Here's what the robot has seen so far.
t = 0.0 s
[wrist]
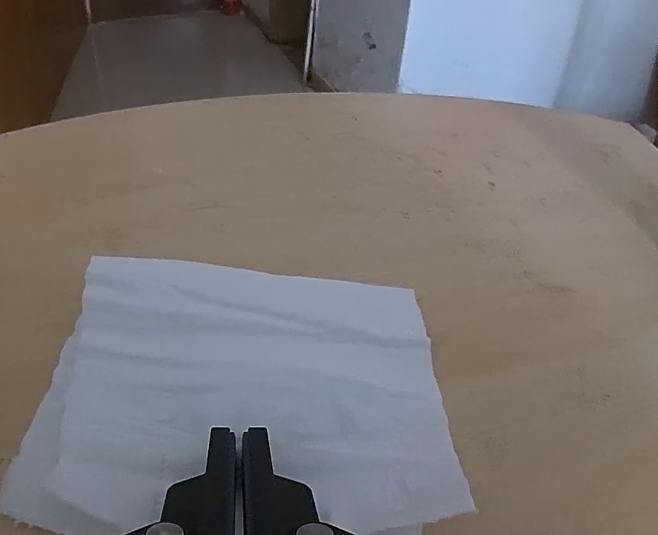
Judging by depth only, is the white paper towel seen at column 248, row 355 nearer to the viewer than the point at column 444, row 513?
No
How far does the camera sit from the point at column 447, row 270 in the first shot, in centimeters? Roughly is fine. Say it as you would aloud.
Twenty centimetres
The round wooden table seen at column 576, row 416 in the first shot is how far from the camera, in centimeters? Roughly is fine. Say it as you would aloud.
Fifteen centimetres
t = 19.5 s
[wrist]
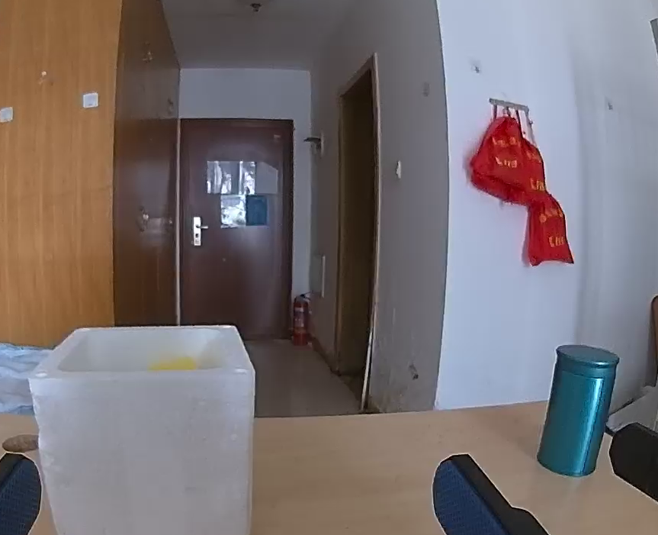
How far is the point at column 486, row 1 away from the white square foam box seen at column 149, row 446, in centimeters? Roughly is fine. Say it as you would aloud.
Two hundred fourteen centimetres
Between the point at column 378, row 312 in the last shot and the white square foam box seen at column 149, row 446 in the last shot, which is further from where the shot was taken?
The point at column 378, row 312 in the last shot
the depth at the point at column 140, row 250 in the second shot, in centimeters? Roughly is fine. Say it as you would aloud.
Two hundred twenty centimetres
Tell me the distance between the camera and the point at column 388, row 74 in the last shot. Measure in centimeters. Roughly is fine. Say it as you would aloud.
Two hundred thirty-four centimetres
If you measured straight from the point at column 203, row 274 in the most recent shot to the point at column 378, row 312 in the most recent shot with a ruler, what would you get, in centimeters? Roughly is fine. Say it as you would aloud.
Two hundred thirteen centimetres
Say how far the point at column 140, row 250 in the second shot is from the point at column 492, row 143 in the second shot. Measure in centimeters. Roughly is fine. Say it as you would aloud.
One hundred sixty-nine centimetres
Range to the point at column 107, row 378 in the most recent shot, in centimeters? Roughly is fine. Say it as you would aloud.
Thirty centimetres
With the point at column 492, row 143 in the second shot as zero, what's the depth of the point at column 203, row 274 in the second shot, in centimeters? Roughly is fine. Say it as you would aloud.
Two hundred forty centimetres
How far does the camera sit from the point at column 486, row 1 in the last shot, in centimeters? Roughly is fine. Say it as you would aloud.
One hundred seventy-seven centimetres
